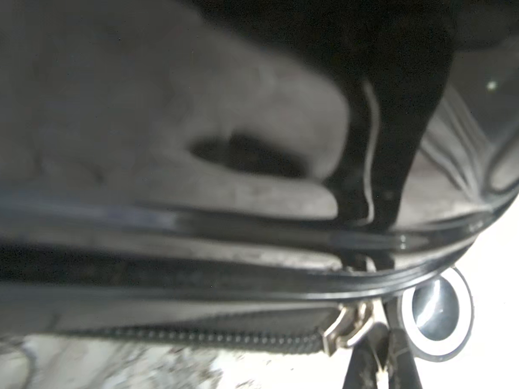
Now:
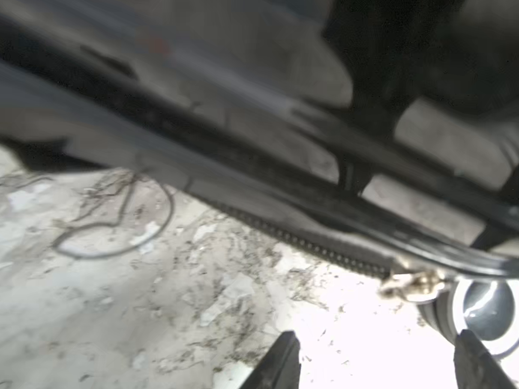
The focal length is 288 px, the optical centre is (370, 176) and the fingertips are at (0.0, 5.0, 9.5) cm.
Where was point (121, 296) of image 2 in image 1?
out of view
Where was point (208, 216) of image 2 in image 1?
[115, 362]
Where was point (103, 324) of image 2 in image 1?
out of view
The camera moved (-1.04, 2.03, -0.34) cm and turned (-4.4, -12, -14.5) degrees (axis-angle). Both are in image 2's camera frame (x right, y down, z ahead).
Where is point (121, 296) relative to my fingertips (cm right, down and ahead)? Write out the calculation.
Same point in image 1: out of view, so can't triangulate
Depth by eye ≈ 14.8 cm
Right of the camera ≈ -12.9 cm
Down from the camera ≈ 5.8 cm
Offset = (right, down, depth) - fingertips = (-12.9, 5.8, 14.8) - (0.0, 5.0, 9.5) = (-12.9, 0.8, 5.3) cm
Between the fingers? no
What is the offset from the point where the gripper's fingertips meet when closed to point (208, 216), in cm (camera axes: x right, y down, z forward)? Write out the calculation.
Same point in image 1: (115, 362)
Lens distortion: small, but non-square pixels can throw off triangulation
Depth by eye ≈ 17.0 cm
Right of the camera ≈ -9.6 cm
Down from the camera ≈ 2.2 cm
Offset = (right, down, depth) - fingertips = (-9.6, 2.2, 17.0) - (0.0, 5.0, 9.5) = (-9.6, -2.8, 7.5) cm
Between the fingers? no
